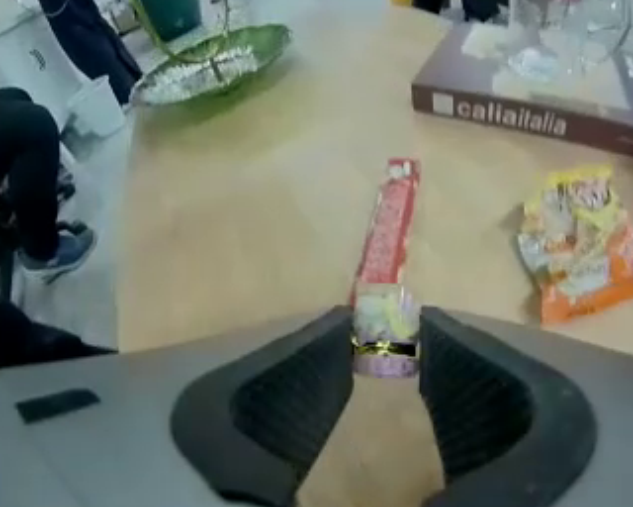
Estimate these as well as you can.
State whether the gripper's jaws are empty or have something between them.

The jaws have the end of a slim, red and pale packet between them.

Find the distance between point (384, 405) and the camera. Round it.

The depth of point (384, 405) is 16 centimetres.

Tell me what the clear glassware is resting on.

the box or book marked "caliaitalia"

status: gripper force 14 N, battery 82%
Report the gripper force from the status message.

14 N

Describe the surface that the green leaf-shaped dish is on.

It is on a light wood-coloured tabletop.

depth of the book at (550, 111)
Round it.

From where the picture was taken, the book at (550, 111) is about 17 centimetres away.

